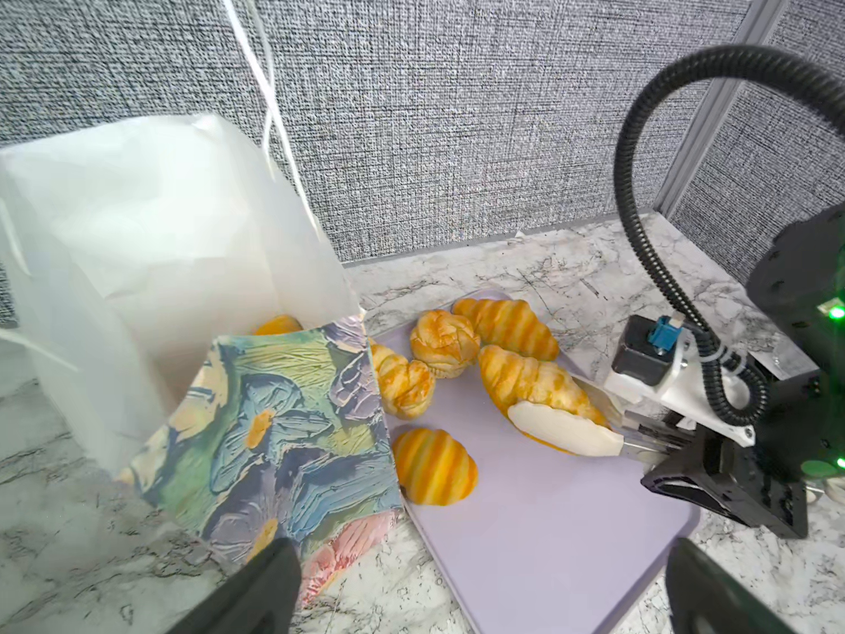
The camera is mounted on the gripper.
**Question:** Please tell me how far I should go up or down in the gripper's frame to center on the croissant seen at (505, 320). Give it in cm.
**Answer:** 10.2 cm down.

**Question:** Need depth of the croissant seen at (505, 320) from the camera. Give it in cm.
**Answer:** Around 48.1 cm.

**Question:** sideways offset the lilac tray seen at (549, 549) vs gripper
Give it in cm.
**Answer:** 7.2 cm right.

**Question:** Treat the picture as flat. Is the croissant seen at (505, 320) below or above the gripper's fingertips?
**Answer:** Above.

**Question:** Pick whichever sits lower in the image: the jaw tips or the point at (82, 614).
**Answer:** The point at (82, 614).

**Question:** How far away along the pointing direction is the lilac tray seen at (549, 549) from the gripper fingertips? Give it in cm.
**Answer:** Around 17.9 cm.

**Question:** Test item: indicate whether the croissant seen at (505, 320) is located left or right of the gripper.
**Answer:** Right.

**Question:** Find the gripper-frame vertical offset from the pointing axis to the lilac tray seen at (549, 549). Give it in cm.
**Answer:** 24.0 cm down.

